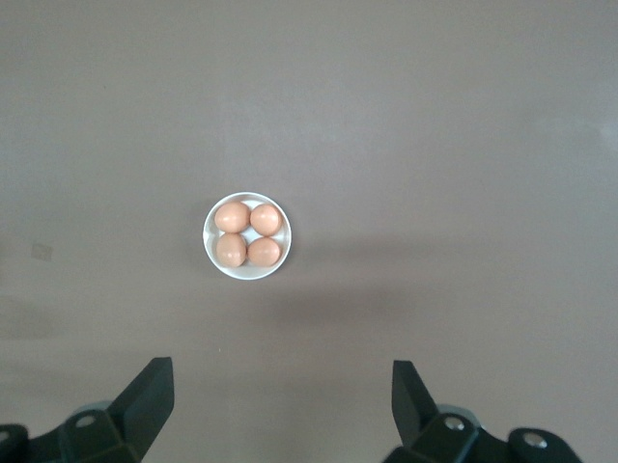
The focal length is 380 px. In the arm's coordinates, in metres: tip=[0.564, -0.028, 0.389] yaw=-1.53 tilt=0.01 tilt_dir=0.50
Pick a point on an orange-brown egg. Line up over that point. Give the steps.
Orange-brown egg: pixel (230, 245)
Where the gripper would land: (303, 246)
Error right in the image ≈ -0.099 m
Error up in the image ≈ 0.009 m
Image right, in the arm's axes = (cos(yaw), sin(yaw)) = (cos(-1.53), sin(-1.53)) = (0.041, -0.999)
Image up, in the arm's axes = (-sin(yaw), cos(yaw)) = (0.999, 0.041)
Move = error right × image right + error up × image up = -0.099 × (0.041, -0.999) + 0.009 × (0.999, 0.041) = (0.005, 0.099) m
Goal = tip + move = (0.564, -0.028) + (0.005, 0.099) = (0.569, 0.071) m
Length of the move = √(0.005² + 0.099²) = 0.099 m
Lined up to begin with (within 0.02 m)? 0.099 ≥ 0.02, so no
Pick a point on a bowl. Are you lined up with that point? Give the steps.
Bowl: pixel (247, 270)
Where the gripper would land: (303, 246)
Error right in the image ≈ -0.078 m
Error up in the image ≈ -0.029 m
Image right, in the arm's axes = (cos(yaw), sin(yaw)) = (cos(-1.53), sin(-1.53)) = (0.041, -0.999)
Image up, in the arm's axes = (-sin(yaw), cos(yaw)) = (0.999, 0.041)
Move = error right × image right + error up × image up = -0.078 × (0.041, -0.999) + (-0.029) × (0.999, 0.041) = (-0.032, 0.077) m
Goal = tip + move = (0.564, -0.028) + (-0.032, 0.077) = (0.532, 0.049) m
Length of the move = √((-0.032)² + 0.077²) = 0.083 m
Lined up (within 0.02 m)? 0.083 ≥ 0.02, so no
